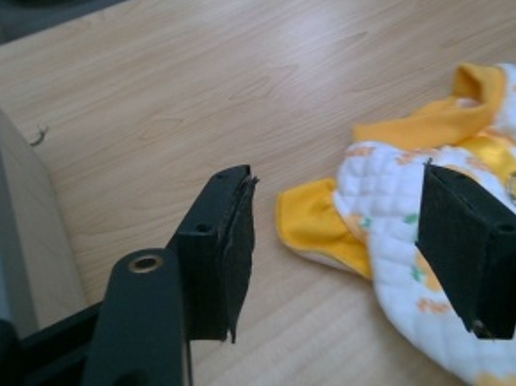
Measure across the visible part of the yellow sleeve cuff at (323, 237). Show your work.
Actual span ≈ 3.1 cm
Endpoints: (293, 251), (346, 227)
Apparent span = √((346 - 293)² + (251 - 227)²) = 58 px
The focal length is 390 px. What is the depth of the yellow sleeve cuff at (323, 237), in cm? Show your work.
Depth = focal length × actual span / apparent span = 390 × 3.1 / 58 = 20.8 cm
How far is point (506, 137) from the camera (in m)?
0.23
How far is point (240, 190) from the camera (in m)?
0.09
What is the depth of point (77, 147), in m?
0.27
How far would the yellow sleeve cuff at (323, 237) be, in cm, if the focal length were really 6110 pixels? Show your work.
Depth = focal length × actual span / apparent span = 6110 × 3.1 / 58 = 326.6 cm
